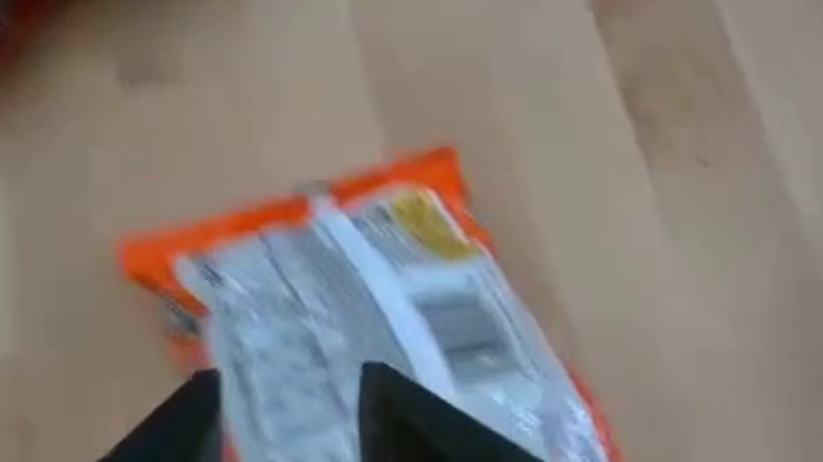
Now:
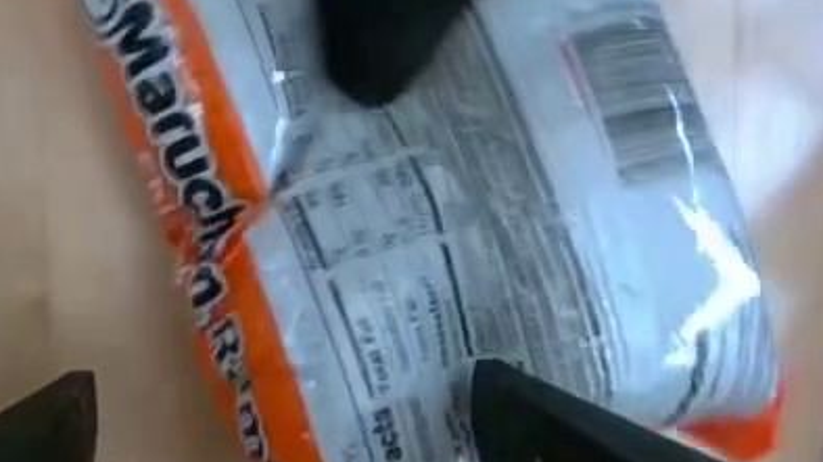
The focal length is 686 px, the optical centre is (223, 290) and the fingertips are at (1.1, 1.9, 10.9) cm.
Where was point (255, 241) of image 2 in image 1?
[237, 437]
